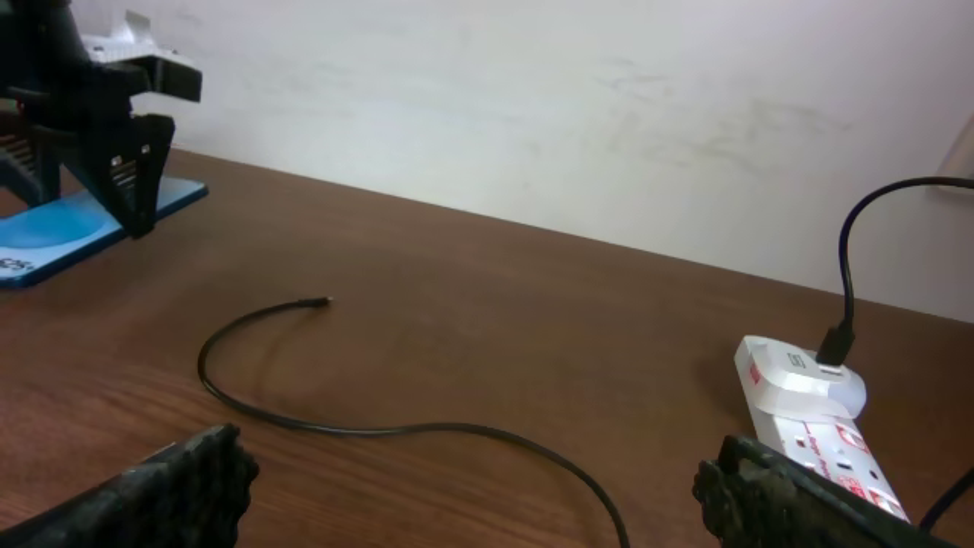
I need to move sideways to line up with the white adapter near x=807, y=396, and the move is 21.3 centimeters right.
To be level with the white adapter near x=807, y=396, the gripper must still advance 19.0 centimeters.
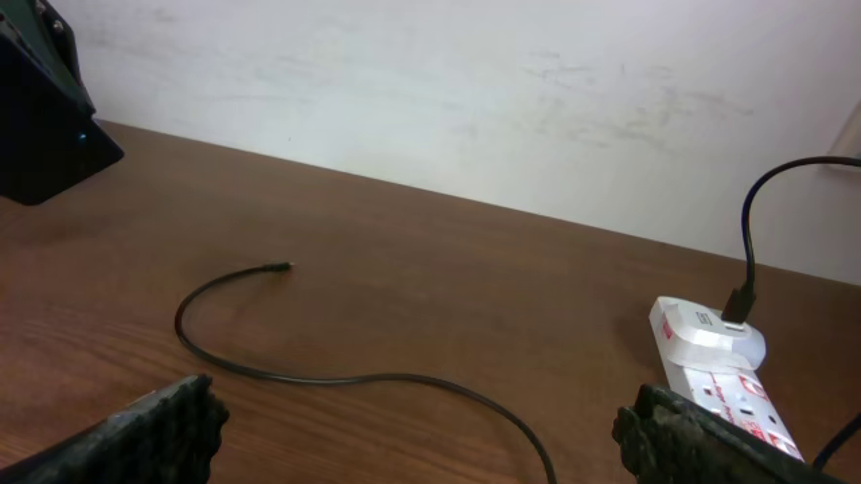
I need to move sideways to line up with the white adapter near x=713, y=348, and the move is 21.3 centimeters right.
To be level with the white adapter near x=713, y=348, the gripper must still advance 19.1 centimeters.
